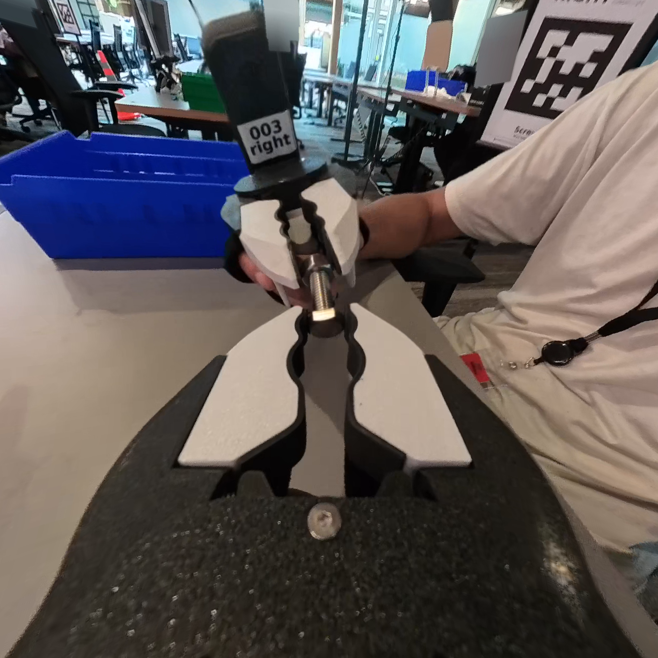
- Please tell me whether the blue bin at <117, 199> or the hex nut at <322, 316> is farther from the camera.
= blue bin
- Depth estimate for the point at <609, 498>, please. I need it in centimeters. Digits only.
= 29.9
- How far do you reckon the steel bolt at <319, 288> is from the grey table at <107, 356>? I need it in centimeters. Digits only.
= 24.4
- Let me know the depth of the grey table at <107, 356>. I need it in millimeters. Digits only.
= 257
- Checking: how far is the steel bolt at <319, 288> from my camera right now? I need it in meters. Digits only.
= 0.128
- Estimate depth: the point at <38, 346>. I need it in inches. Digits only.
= 10.1
